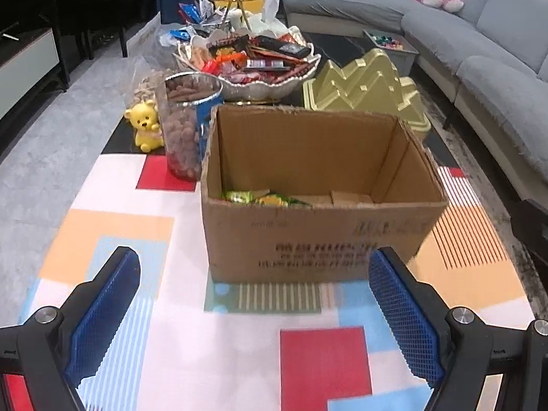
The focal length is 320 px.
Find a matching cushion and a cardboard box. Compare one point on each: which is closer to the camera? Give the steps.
Matching cushion: pixel (511, 26), depth ≈ 130.5 cm
Cardboard box: pixel (371, 184), depth ≈ 44.7 cm
Comparison: 44.7 < 130.5
Closer: cardboard box
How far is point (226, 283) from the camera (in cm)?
36.1
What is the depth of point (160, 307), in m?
0.332
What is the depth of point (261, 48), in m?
0.602
